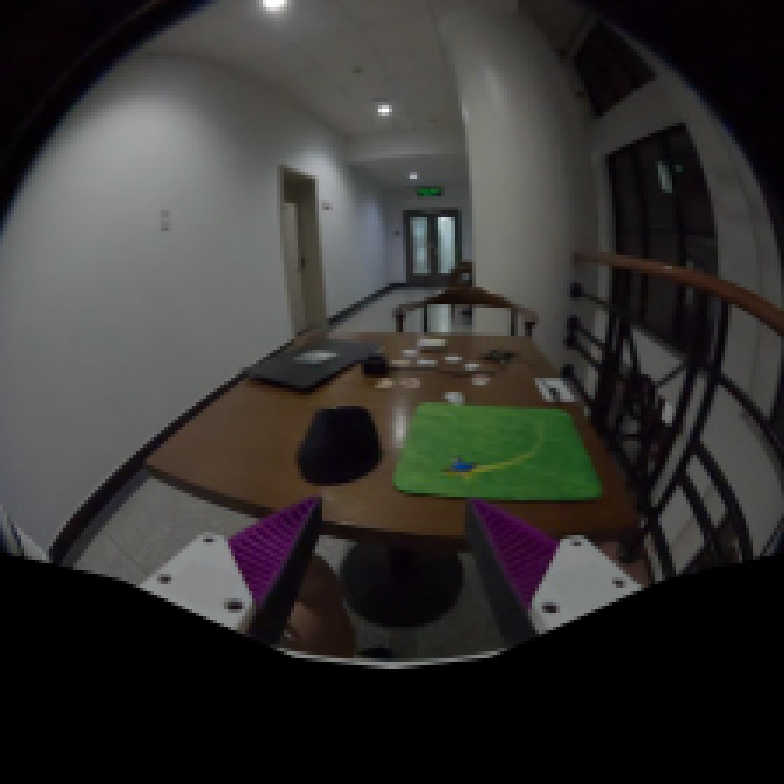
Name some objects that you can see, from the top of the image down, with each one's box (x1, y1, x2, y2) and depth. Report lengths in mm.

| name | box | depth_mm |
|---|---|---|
| wooden chair | [392, 287, 539, 340] | 1455 |
| black laptop | [248, 340, 378, 392] | 654 |
| small black object | [364, 354, 388, 378] | 619 |
| small white object | [536, 378, 574, 402] | 522 |
| green mat | [396, 402, 602, 500] | 385 |
| small black object | [298, 406, 382, 486] | 358 |
| small white object | [140, 532, 256, 630] | 67 |
| small white object | [532, 536, 640, 634] | 69 |

